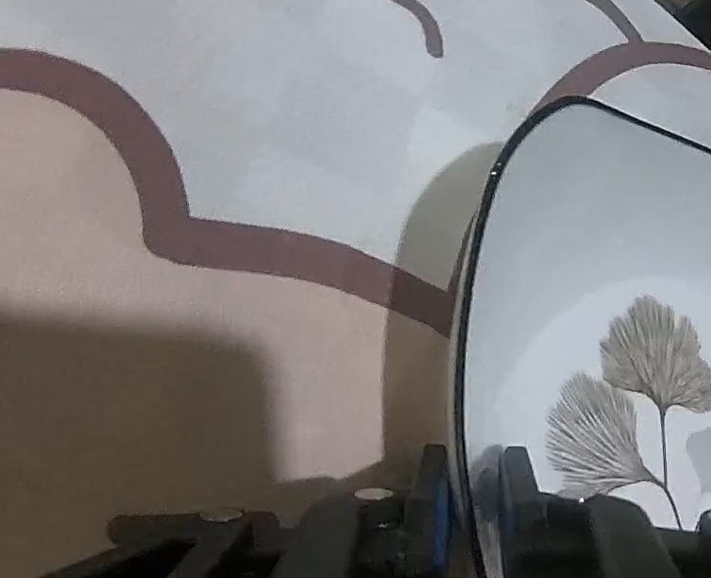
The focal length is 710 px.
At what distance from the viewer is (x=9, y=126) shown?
0.505ft

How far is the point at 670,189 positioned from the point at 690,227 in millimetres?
16

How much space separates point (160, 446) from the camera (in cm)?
14.7

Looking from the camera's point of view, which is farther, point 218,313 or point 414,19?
point 414,19

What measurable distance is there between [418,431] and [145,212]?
0.087m

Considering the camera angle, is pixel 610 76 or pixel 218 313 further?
pixel 610 76

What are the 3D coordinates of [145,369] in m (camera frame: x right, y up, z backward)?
(-0.047, -0.017, -0.152)

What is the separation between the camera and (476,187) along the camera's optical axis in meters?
0.215

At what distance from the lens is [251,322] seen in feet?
0.553

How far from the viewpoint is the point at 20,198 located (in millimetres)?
151

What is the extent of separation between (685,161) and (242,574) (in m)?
0.185

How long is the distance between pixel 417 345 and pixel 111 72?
0.355 ft

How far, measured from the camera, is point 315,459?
16.3cm

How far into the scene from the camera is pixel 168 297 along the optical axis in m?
0.161

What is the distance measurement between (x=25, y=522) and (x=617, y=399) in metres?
0.157

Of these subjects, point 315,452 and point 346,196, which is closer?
point 315,452

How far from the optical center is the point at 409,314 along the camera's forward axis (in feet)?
0.621

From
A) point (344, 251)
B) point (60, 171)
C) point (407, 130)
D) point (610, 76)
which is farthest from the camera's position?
point (610, 76)

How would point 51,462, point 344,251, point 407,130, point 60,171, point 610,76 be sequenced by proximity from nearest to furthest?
1. point 51,462
2. point 60,171
3. point 344,251
4. point 407,130
5. point 610,76

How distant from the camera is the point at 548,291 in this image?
0.192 meters

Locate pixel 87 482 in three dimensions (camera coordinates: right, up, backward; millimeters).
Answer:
(-57, -39, -138)

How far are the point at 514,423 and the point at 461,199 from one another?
0.234ft

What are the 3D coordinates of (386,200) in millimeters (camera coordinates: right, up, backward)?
(9, 25, -199)
